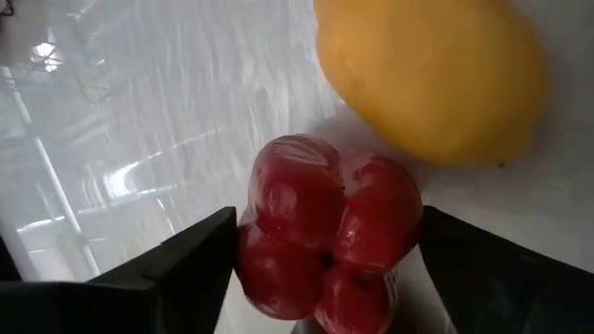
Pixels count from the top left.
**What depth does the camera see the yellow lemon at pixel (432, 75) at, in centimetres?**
7.6 cm.

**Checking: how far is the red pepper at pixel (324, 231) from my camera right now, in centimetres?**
7.8 cm.

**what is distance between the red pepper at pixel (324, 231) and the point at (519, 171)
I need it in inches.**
3.5 in.

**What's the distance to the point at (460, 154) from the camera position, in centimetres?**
8.4 cm.

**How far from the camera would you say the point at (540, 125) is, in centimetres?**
11.0 cm.

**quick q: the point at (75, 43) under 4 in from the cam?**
No.

